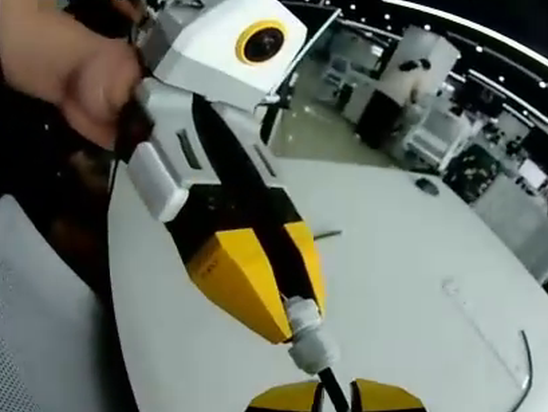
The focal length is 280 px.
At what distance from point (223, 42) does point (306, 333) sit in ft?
0.45

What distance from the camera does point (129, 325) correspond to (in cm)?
27.5

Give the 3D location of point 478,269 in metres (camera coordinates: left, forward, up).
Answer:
(-0.543, 0.599, -0.157)

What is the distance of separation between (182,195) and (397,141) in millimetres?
3670

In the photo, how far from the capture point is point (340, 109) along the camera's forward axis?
4234 millimetres

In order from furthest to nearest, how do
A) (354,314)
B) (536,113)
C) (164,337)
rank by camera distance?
(536,113) → (354,314) → (164,337)

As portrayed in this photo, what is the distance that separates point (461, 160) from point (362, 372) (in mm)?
2753

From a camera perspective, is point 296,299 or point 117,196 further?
point 117,196

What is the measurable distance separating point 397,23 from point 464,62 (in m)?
1.51

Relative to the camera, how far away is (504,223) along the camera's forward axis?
0.84 m

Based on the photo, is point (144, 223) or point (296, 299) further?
point (144, 223)

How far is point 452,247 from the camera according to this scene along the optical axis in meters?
0.64

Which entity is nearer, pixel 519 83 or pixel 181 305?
pixel 181 305

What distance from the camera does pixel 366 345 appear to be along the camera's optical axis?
0.34 m

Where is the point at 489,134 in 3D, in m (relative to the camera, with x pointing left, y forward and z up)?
(-2.919, 3.038, 1.122)

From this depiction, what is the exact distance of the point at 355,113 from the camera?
12.659 feet

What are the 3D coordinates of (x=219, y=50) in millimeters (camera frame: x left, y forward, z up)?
(30, 123, 76)

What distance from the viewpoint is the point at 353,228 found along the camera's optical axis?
1.829ft

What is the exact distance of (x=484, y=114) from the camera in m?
2.59

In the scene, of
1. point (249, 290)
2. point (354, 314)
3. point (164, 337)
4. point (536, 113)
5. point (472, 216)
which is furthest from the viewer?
point (536, 113)

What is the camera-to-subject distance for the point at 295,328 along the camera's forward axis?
110 mm

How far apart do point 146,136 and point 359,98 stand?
4172 millimetres

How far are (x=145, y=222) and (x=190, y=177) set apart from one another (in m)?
0.34
